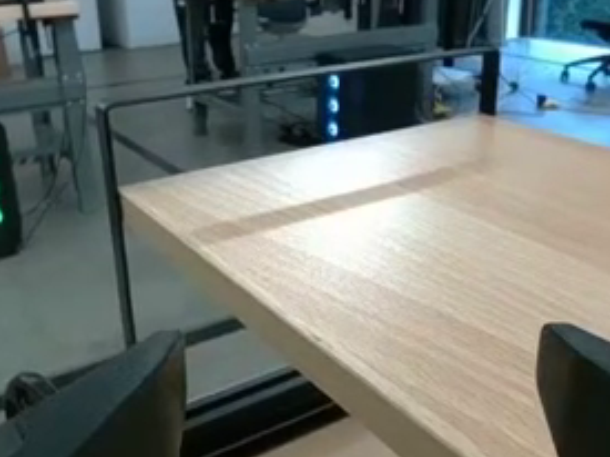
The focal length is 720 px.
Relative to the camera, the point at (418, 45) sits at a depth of 3.6 m.
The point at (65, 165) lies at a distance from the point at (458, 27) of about 2.1 m.
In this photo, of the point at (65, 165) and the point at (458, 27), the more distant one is the point at (458, 27).
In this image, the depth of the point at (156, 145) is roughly 3.5 m.
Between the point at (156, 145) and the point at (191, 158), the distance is 0.3 m.
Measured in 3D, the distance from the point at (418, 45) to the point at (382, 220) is 3.5 m.
